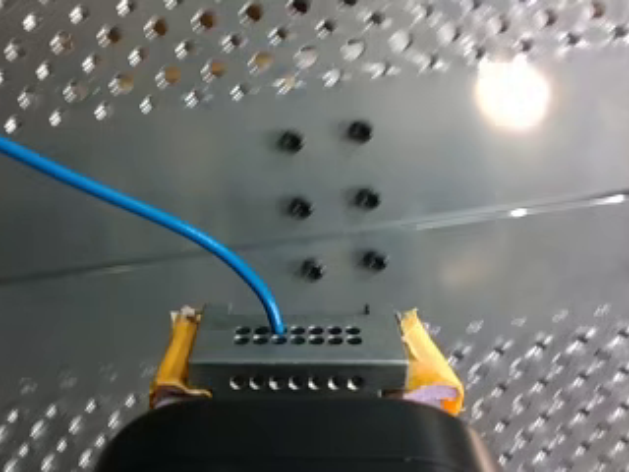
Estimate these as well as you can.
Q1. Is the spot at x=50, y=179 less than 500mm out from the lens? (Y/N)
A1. Y

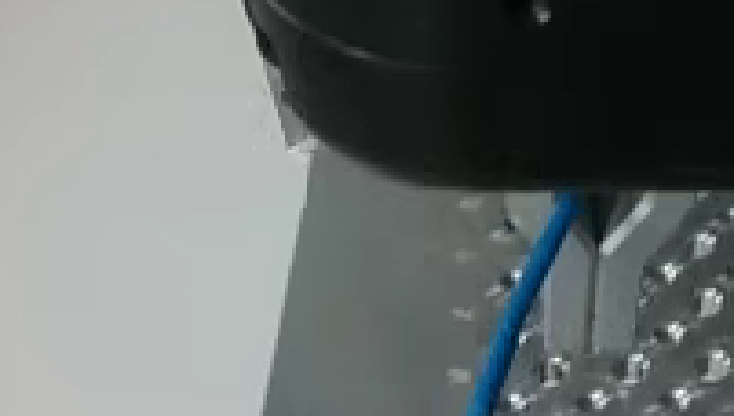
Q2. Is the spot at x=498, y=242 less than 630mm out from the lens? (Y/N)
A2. Y

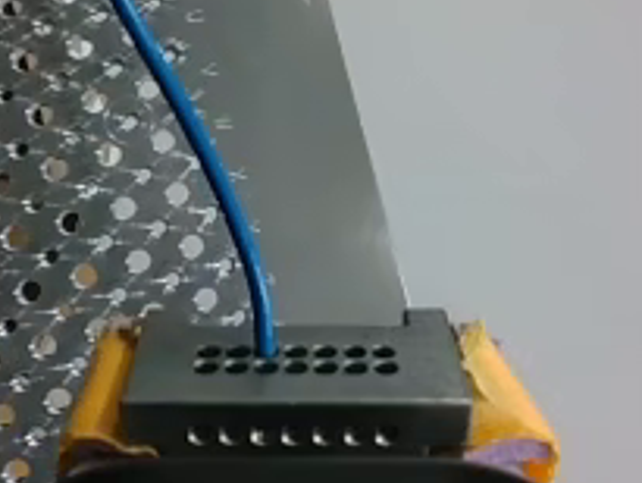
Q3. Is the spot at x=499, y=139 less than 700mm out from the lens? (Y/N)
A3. Y

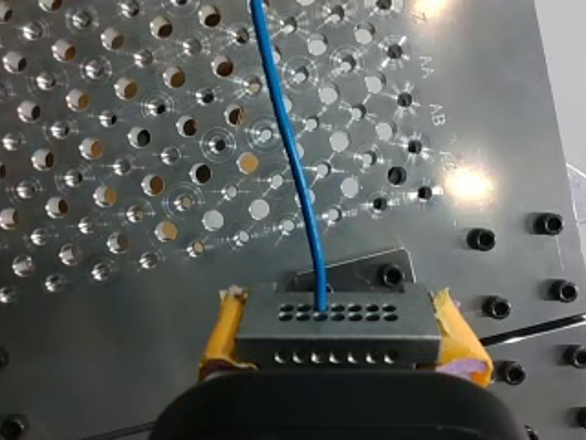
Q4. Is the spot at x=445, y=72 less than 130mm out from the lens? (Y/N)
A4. N

